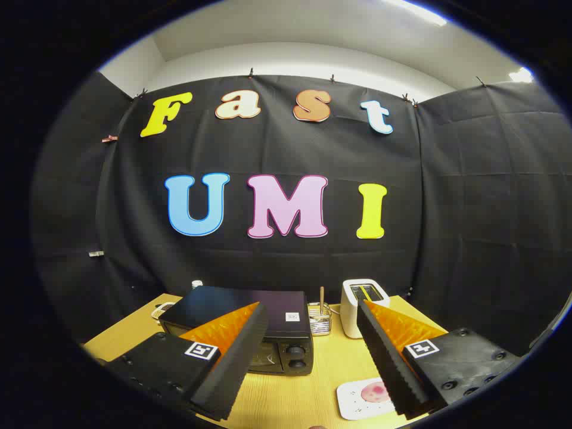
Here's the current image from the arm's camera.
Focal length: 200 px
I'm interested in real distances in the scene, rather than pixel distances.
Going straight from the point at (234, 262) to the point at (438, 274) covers 108.5cm.
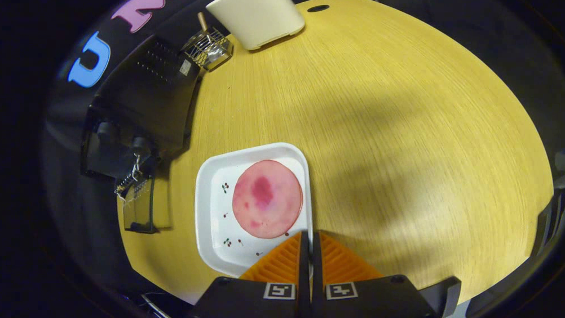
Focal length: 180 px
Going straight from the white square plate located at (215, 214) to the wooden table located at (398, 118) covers 23.6cm.
